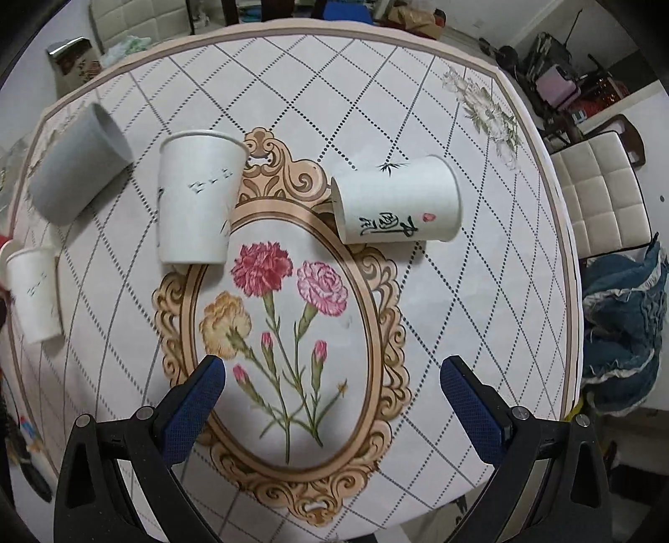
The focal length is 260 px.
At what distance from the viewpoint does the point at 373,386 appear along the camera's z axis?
8.15 inches

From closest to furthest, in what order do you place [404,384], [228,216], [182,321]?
1. [228,216]
2. [182,321]
3. [404,384]

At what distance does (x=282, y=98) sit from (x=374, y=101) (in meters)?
0.100

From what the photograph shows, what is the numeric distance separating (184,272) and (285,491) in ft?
0.730

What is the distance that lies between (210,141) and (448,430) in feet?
1.069

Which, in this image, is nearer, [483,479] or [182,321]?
[182,321]

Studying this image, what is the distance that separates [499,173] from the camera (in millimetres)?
256

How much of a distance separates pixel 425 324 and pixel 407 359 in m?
0.035

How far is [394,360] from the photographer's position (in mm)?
212

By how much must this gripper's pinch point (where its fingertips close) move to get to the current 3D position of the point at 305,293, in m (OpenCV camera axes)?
(-0.023, -0.029, 0.074)

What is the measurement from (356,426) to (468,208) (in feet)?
0.798

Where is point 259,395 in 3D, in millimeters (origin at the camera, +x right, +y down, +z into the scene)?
(-59, 91, 191)

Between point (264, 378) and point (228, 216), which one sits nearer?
point (228, 216)

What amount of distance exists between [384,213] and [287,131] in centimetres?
13.1

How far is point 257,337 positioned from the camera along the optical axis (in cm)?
19.4

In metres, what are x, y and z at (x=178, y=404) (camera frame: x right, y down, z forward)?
(-0.053, 0.041, 0.070)

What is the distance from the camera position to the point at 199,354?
0.184m

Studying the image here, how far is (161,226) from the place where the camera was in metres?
0.139

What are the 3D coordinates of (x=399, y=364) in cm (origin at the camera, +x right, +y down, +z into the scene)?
(5.8, 7.1, 21.2)

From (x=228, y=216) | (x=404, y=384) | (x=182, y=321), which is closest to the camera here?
(x=228, y=216)

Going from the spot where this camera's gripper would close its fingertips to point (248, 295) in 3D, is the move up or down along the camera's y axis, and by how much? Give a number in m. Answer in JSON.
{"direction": "up", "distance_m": 0.027}

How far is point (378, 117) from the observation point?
228 millimetres

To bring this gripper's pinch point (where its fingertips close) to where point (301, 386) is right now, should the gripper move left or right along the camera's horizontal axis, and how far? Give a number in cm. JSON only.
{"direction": "left", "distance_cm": 2.6}

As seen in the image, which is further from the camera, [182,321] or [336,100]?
[336,100]

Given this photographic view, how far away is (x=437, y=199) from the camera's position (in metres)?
0.160

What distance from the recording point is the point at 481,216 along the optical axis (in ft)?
0.794

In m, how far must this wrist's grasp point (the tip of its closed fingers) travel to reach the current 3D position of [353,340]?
0.080
